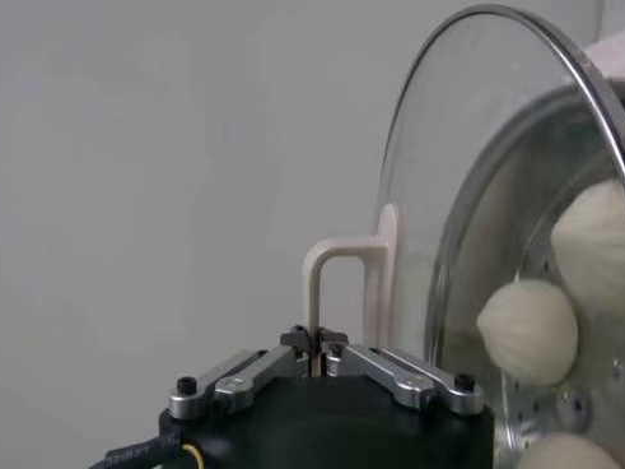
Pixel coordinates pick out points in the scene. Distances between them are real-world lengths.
distance from the spot at pixel x=547, y=335 to the spot at pixel x=85, y=287 is roughly 20.8 in
The distance from the camera to the spot at pixel x=138, y=279 comes out to 21.4 in.
Measured from the camera, the spot at pixel x=85, y=287 is 21.4 in away.
Between the spot at pixel x=547, y=335 and the spot at pixel x=140, y=279, the greater distance from the camera belongs to the spot at pixel x=140, y=279.
The distance from the camera to the spot at pixel x=550, y=293 is 12.1 in.
The range from the camera to the spot at pixel x=64, y=154 is 20.9 in.
The distance between the lens and the spot at pixel x=228, y=56 is 20.8 in.
